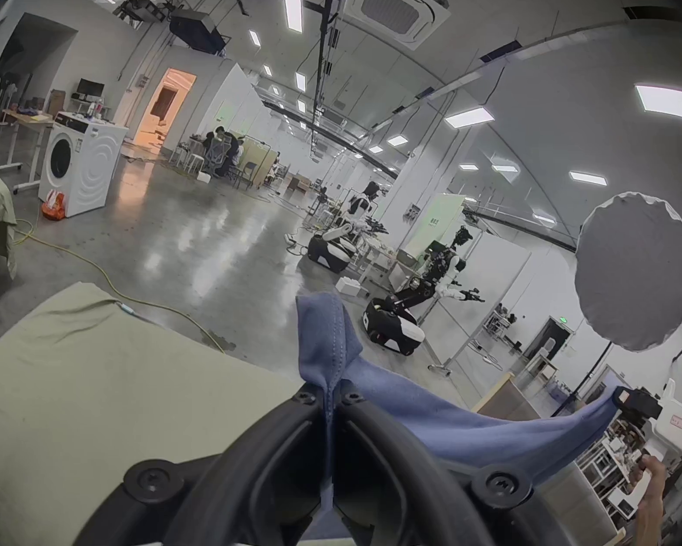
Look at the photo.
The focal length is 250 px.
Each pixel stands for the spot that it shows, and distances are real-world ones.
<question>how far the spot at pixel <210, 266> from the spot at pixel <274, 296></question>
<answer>68.1 cm</answer>
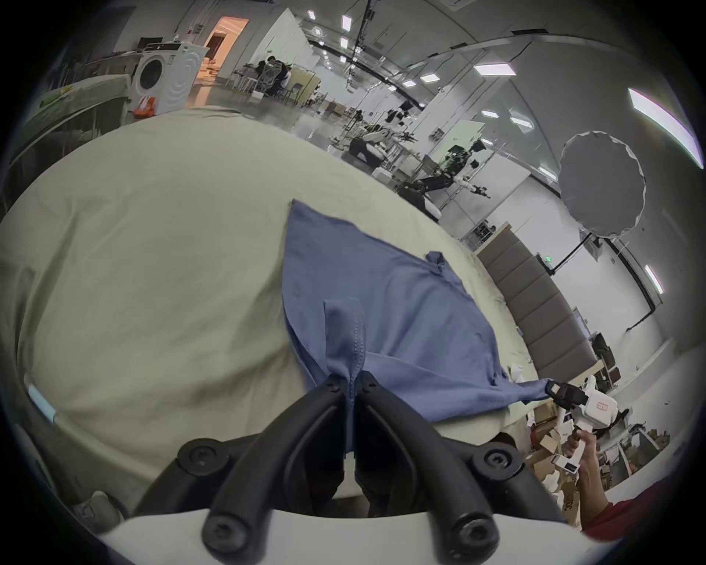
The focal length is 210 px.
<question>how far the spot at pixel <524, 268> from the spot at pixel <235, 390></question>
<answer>152.1 cm</answer>
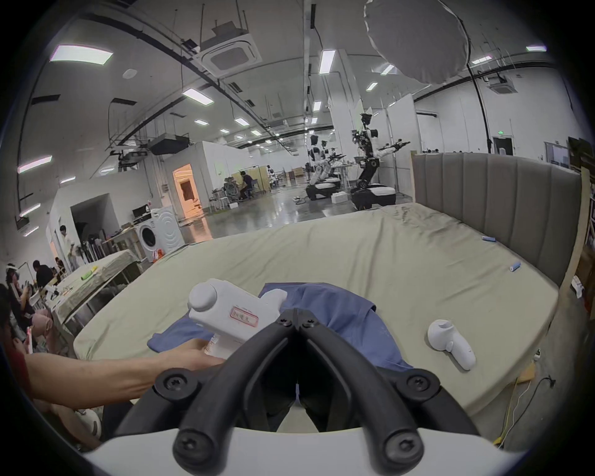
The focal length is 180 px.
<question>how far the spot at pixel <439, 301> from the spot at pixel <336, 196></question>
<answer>330.0 cm</answer>
